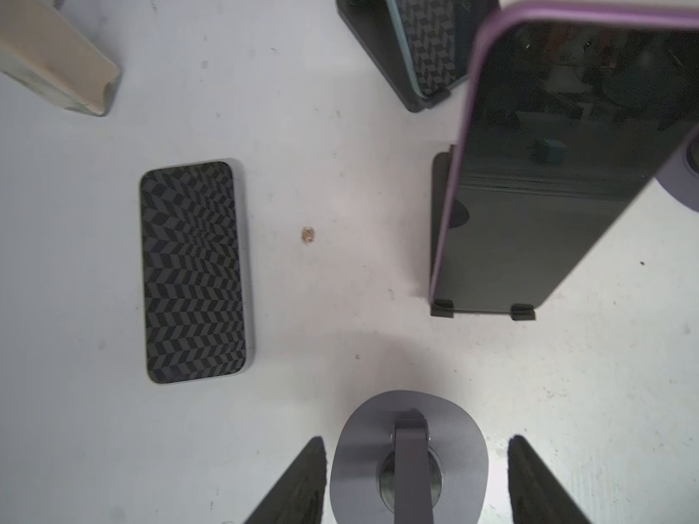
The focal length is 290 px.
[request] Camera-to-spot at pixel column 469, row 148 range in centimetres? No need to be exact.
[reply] 9
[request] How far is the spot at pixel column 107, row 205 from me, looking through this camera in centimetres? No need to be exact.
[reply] 28
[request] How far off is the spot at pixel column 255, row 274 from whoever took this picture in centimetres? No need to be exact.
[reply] 24
